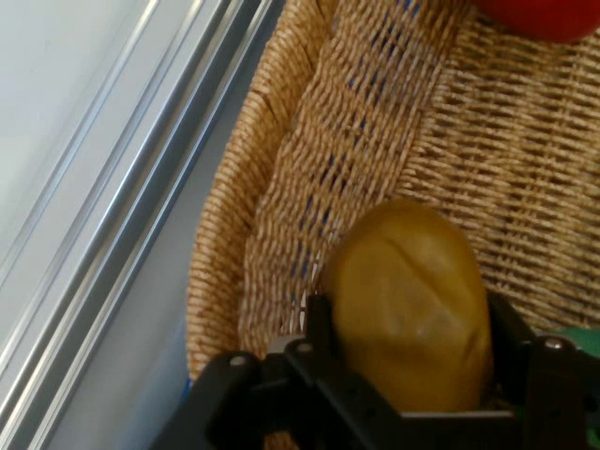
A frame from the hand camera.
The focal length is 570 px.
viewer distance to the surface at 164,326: 321 mm
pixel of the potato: 412,304
